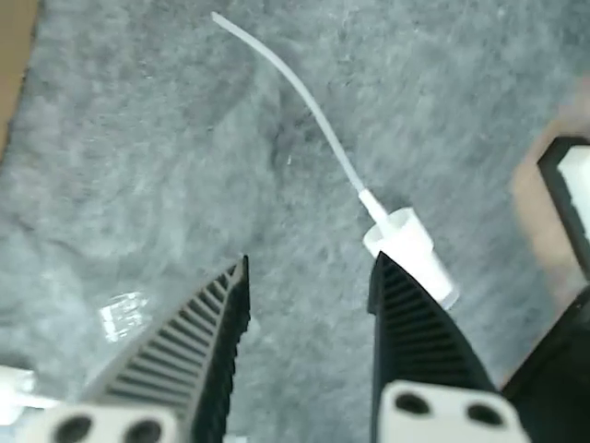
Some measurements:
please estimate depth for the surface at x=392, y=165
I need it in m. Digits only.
0.176

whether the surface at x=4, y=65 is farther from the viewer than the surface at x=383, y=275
yes

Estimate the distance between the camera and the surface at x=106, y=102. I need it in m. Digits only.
0.181

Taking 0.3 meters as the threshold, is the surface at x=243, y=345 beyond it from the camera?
no

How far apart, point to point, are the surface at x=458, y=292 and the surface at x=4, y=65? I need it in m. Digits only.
0.208

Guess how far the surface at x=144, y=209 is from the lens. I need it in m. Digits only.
0.184

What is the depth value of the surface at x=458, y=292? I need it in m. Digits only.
0.182

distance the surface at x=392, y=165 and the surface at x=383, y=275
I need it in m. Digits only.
0.070

